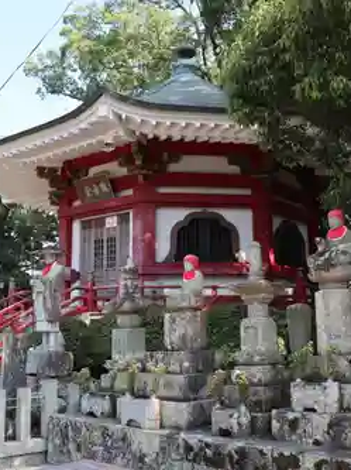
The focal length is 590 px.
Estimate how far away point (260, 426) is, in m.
5.746
